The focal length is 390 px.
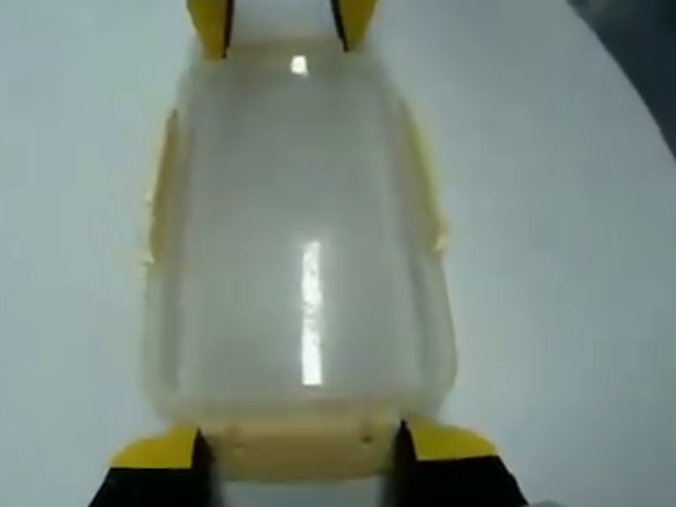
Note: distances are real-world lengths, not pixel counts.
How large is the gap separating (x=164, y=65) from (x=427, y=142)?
0.515 ft

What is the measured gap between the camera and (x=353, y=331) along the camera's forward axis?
131 millimetres

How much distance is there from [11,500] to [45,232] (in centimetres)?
12.9

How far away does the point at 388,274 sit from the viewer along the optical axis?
14.1cm

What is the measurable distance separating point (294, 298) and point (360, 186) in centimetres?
5.9

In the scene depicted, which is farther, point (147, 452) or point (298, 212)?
point (298, 212)

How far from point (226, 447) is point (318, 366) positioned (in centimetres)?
4.0

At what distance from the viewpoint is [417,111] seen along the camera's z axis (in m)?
0.188

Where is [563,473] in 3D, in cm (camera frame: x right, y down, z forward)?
(9.4, 8.9, 12.1)

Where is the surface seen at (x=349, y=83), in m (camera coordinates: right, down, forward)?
(0.008, -0.089, 0.191)

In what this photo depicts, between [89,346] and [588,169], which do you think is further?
[588,169]

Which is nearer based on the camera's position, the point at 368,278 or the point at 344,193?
the point at 368,278

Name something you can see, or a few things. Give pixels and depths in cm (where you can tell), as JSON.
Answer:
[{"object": "clear plastic food container", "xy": [296, 258]}, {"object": "yellow side latch", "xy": [162, 184], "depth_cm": 15.3}]

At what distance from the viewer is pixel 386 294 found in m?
0.138

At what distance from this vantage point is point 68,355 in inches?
4.99

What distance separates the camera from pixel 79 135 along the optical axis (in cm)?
17.1

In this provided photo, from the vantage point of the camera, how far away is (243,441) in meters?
0.107

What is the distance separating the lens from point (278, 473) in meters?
0.109
